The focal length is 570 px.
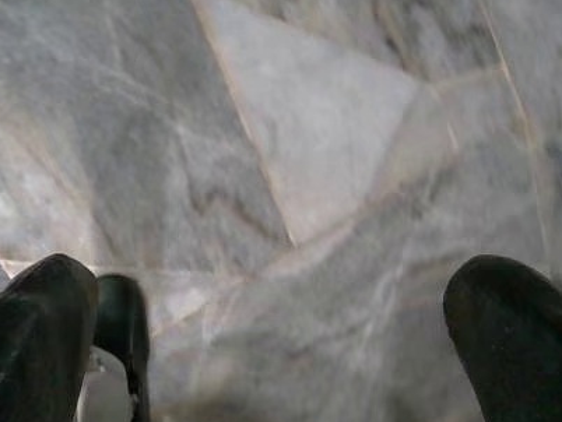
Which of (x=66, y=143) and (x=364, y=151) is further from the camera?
(x=364, y=151)

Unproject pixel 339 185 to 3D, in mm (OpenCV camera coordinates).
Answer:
(66, -28, 671)

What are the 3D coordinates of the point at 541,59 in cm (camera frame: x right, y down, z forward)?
(31.6, -18.3, 73.9)

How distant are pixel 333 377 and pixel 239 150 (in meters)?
0.286

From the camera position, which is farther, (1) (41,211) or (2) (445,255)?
(2) (445,255)

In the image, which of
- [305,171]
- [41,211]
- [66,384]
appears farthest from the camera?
[305,171]

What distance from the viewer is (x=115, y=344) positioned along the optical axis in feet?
1.875

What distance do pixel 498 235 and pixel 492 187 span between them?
0.058 m

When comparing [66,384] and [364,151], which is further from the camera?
[364,151]

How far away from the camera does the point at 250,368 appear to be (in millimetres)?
637

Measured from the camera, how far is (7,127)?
58.9cm

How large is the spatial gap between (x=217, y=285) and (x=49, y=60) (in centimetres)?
30.6

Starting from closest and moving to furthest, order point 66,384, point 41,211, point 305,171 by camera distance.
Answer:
point 66,384, point 41,211, point 305,171

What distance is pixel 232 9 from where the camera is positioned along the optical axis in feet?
2.131

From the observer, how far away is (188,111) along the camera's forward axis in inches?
24.90

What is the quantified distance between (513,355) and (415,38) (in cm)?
66.7

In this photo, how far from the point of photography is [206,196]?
63.3 centimetres

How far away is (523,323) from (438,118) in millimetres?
653

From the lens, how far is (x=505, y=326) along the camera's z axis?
8.6 cm

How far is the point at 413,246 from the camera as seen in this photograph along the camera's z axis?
2.264 ft

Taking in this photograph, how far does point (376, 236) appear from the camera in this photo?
67.9cm

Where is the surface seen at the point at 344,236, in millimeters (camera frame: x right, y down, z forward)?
(73, 32, 670)

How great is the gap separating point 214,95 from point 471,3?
0.332 m
